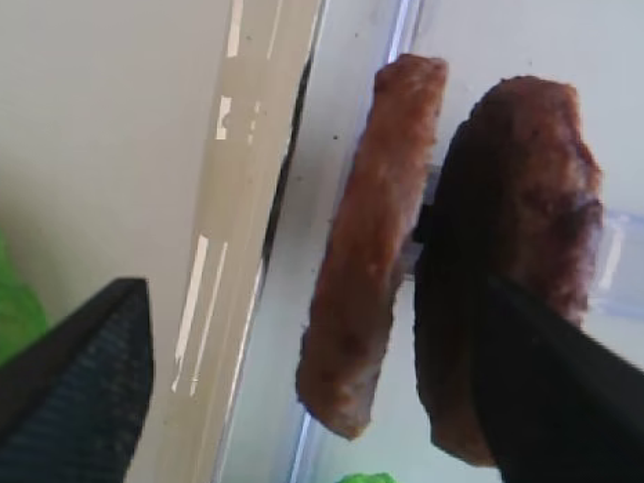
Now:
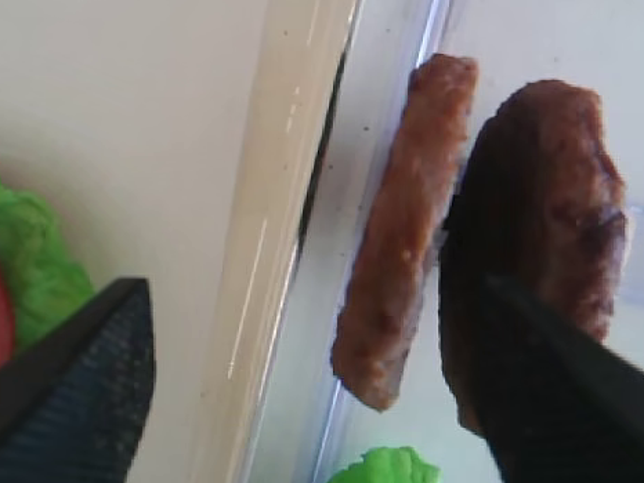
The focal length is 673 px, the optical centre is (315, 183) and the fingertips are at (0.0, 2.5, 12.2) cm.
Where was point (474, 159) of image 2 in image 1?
[447, 165]
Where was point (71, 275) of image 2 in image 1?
[19, 298]
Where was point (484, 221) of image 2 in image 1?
[461, 228]
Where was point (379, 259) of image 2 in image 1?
[343, 274]
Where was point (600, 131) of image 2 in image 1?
[577, 120]
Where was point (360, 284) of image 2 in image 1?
[323, 302]
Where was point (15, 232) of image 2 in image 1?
out of view
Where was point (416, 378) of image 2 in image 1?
[388, 402]
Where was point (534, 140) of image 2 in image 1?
[507, 131]
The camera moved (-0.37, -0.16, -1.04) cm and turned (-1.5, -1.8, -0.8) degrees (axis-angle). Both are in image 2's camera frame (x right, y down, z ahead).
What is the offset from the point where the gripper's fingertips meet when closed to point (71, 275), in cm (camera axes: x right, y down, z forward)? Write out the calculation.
In image 1: (19, 298)
Lens distortion: small
Without the rotation = (19, 298) rotated by (1.5, 1.8, 0.8) degrees = (44, 275)
Disparity in x = 44 - 71 = -27 px
Pixels from centre = 44 - 315 = -271 px
Depth = (focal length * move right - pixels from centre * move ahead) / disparity = (673 * (-0.37) - (-271) * (-1.04)) / (-27) = (-249.01 - 281.84) / (-27) = -530.85 / (-27) = 19.7 cm
Right of the camera = (x - centre x) * depth / focal length = (71 - 315) * 19.7 / 673 = -7.1 cm
Down from the camera = (y - centre y) * depth / focal length = (275 - 183) * 19.7 / 673 = 2.7 cm
Offset = (right, down, depth) - fingertips = (-7.1, 2.7, 19.7) - (0.0, 2.5, 12.2) = (-7.1, 0.2, 7.5) cm
Is that point where the fingertips would close? no
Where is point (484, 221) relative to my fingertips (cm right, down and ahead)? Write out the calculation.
In image 1: (461, 228)
Lens distortion: small
Without the rotation = (461, 228) rotated by (1.5, 1.8, 0.8) degrees = (483, 213)
Disparity in y = 213 - 221 = -8 px, too small to triangulate
Depth ~ 17.9 cm
Right of the camera = (x - centre x) * depth / focal length = (484 - 315) * 17.9 / 673 = 4.5 cm
Down from the camera = (y - centre y) * depth / focal length = (221 - 183) * 17.9 / 673 = 1.0 cm
Offset = (right, down, depth) - fingertips = (4.5, 1.0, 17.9) - (0.0, 2.5, 12.2) = (4.5, -1.5, 5.7) cm
Is that point where the fingertips would close? no
